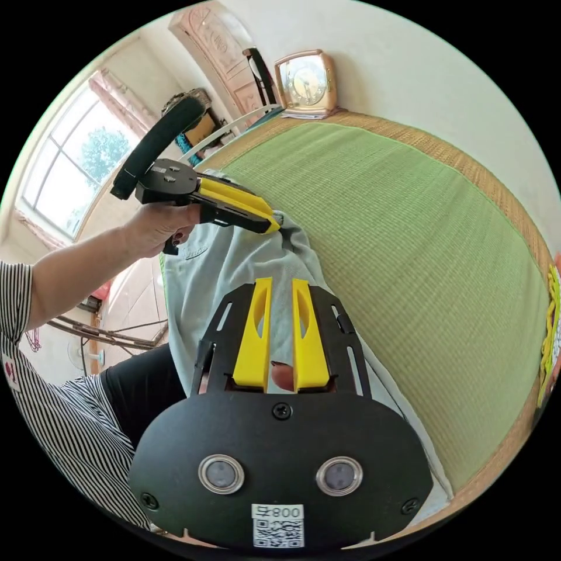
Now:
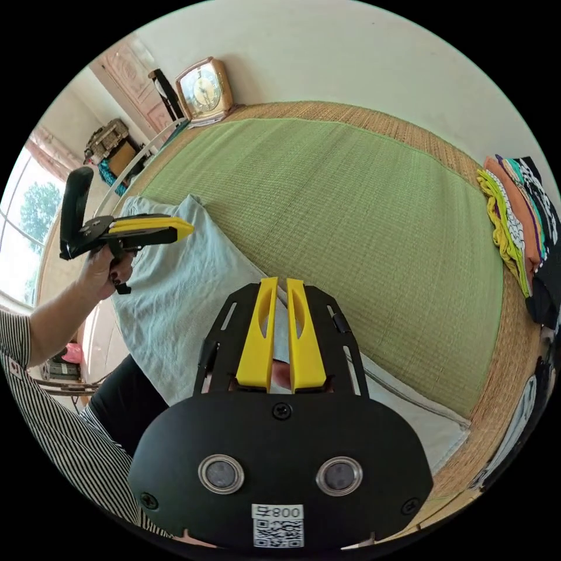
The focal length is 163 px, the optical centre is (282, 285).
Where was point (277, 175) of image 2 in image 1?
[401, 212]
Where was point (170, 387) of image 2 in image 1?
hidden
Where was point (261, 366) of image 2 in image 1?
moved
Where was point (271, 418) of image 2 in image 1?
on the gripper
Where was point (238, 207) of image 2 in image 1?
[355, 235]
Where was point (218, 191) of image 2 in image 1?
[329, 204]
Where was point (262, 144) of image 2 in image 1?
[380, 164]
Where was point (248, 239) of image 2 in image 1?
[365, 282]
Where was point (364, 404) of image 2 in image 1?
on the gripper
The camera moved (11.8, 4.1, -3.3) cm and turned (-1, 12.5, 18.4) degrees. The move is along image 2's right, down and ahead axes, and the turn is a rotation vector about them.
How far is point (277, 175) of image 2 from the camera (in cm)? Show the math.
Match in image 1: (401, 212)
Lens distortion: too large to triangulate
Estimated depth ≈ 29.4 cm
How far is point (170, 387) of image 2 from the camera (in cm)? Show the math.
Match in image 1: hidden, so can't triangulate
Estimated depth ≈ 20.9 cm
